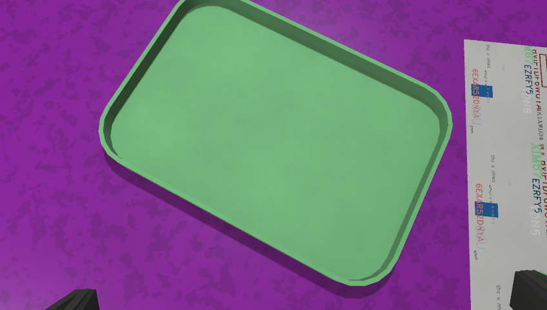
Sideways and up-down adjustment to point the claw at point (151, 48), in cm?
left 9.0 / up 5.7
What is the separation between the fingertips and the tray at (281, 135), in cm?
18.5
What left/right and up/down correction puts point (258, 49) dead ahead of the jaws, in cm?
left 1.3 / up 5.6
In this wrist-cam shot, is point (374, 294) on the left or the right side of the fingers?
right
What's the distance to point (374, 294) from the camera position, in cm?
25.5
